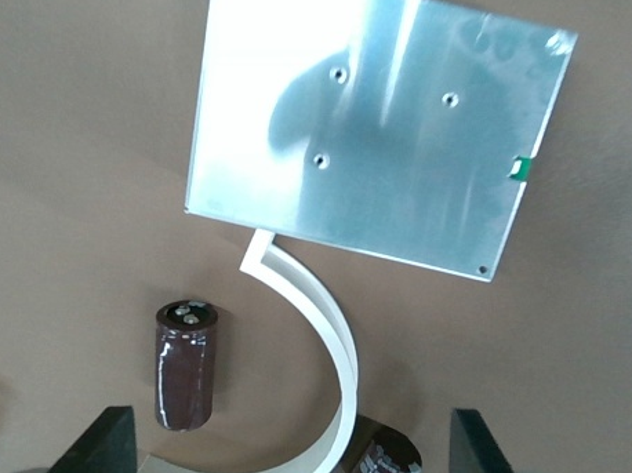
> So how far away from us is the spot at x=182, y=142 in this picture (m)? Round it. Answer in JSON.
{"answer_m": 0.25}
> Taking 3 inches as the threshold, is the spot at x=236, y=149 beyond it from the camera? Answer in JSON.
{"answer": true}
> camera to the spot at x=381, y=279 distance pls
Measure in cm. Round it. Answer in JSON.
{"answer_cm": 26}
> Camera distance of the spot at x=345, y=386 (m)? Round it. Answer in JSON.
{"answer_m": 0.26}
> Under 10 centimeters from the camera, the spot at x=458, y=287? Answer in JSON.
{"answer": false}
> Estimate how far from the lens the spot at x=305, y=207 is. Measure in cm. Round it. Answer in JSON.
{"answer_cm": 21}
